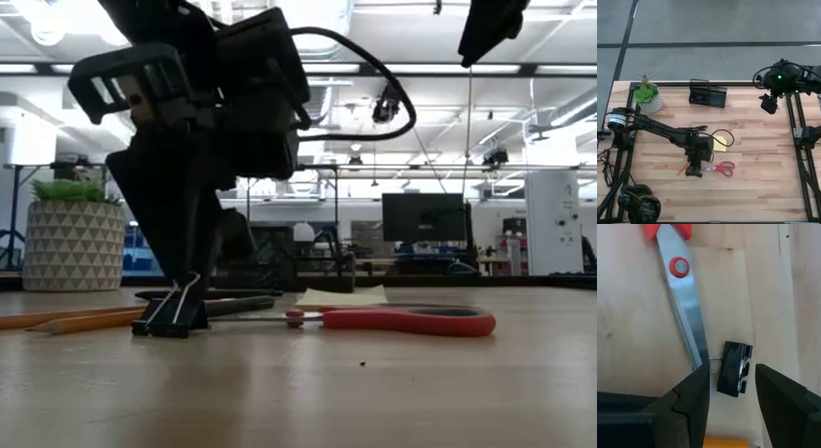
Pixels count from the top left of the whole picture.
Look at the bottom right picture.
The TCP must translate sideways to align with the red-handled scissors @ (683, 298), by 2.8 cm left.
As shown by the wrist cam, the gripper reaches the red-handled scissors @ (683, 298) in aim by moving up.
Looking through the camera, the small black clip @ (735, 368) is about 12.5 cm away.
